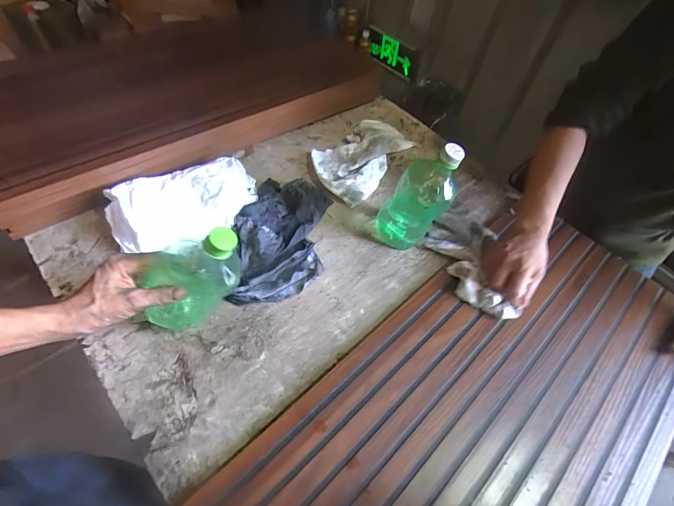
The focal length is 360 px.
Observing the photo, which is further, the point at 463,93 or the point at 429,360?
the point at 463,93

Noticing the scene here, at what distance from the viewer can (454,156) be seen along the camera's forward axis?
18.92 inches

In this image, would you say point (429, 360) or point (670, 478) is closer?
point (429, 360)

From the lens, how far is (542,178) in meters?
0.560

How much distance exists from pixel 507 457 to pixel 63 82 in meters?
0.933

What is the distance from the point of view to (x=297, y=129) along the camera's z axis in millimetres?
792

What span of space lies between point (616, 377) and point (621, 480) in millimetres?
138

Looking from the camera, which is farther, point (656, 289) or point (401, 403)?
point (656, 289)

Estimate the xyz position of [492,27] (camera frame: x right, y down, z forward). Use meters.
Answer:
(0.490, -0.711, 1.143)

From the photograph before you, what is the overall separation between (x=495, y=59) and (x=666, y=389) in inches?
44.10

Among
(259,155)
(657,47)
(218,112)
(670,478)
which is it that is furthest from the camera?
(670,478)

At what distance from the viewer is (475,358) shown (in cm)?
51.7

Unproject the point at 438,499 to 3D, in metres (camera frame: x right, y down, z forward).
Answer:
(0.118, 0.286, 0.421)

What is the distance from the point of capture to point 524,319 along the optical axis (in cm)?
55.9

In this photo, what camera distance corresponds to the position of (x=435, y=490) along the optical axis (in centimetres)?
42.5

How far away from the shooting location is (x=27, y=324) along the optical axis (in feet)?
1.181

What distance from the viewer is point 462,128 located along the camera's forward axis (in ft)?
4.937

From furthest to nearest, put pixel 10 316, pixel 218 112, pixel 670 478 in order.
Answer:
pixel 670 478 → pixel 218 112 → pixel 10 316

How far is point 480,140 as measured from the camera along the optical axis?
57.38 inches

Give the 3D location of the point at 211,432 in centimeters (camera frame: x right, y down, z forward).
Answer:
(-15.4, 21.9, 44.4)

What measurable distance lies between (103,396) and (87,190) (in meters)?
0.991

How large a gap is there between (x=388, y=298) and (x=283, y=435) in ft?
0.817

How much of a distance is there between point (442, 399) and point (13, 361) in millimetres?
1431
